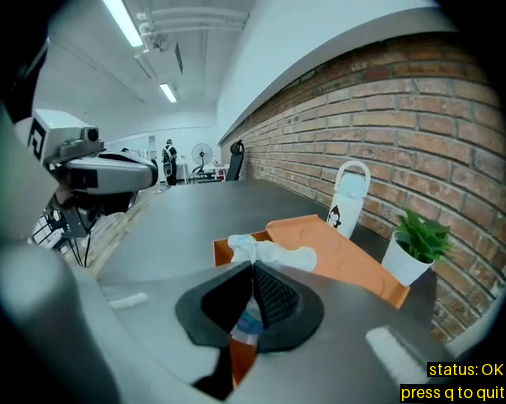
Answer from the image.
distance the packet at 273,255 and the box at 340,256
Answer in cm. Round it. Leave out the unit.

15

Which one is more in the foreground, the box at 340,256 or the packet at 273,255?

packet

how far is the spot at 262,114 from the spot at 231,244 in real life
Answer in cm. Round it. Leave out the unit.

124

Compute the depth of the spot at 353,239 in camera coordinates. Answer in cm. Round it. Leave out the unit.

30

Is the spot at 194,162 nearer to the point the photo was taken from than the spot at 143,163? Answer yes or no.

No.

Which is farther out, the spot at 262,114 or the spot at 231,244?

spot at 262,114

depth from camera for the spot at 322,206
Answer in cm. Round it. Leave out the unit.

54

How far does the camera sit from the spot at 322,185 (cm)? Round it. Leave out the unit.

53

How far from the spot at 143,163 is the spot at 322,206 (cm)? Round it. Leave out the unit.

64

